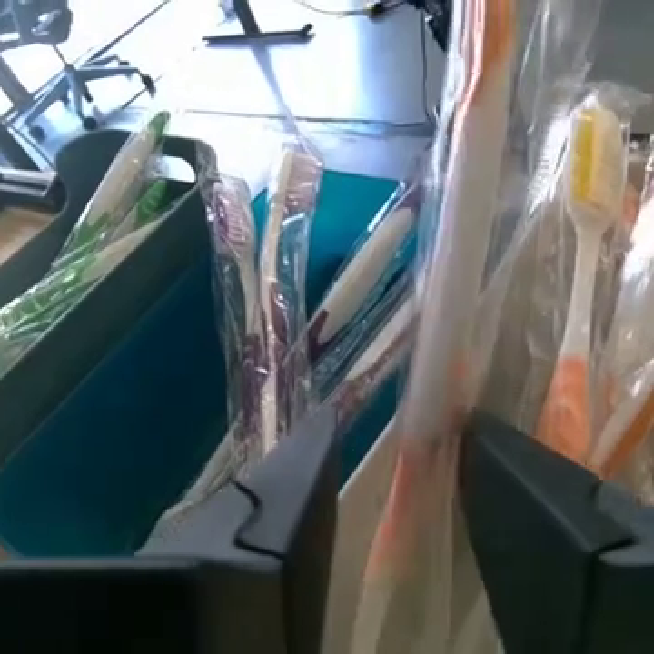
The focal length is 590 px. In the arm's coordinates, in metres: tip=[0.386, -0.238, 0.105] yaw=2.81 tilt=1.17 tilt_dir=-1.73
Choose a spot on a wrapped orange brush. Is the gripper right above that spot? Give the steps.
Wrapped orange brush: pixel (456, 238)
Where the gripper would land: (445, 494)
Gap right in the image ~ 0.018 m
Gap up in the image ~ 0.015 m
Image right, in the arm's axes = (cos(yaw), sin(yaw)) = (cos(2.81), sin(2.81)) = (-0.946, 0.326)
Image up, in the arm's axes = (-sin(yaw), cos(yaw)) = (-0.326, -0.946)
Move = gap right * image right + gap up * image up = 0.018 * (-0.946, 0.326) + 0.015 * (-0.326, -0.946) = (-0.022, -0.008) m
Target = tip + move = (0.386, -0.238) + (-0.022, -0.008) = (0.364, -0.246) m
Distance to move = sqrt((-0.022)**2 + (-0.008)**2) = 0.023 m
Lined up (within 0.02 m)? 0.023 >= 0.02, so no
